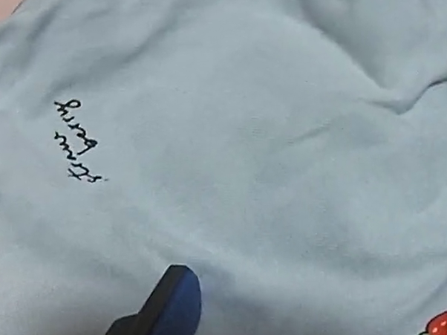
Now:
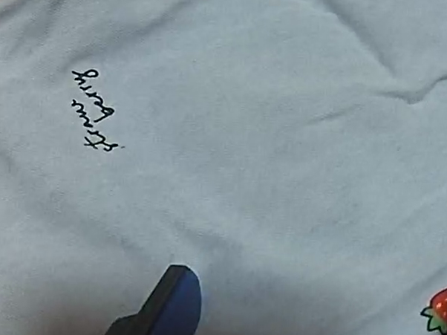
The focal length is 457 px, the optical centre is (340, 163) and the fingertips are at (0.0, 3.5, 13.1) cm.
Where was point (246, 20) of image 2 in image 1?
[227, 42]
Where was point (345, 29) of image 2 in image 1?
[328, 42]
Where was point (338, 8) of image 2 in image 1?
[319, 20]
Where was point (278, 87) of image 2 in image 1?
[261, 107]
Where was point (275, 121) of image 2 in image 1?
[258, 143]
